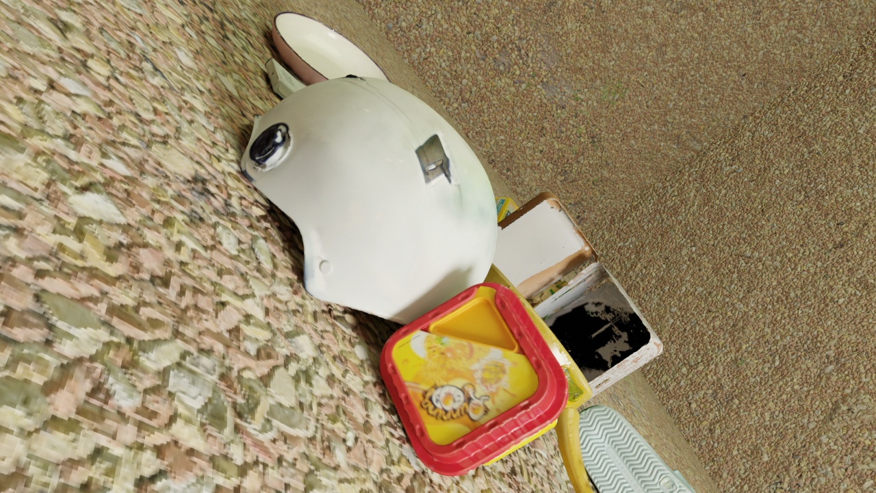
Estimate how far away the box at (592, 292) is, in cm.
82.0
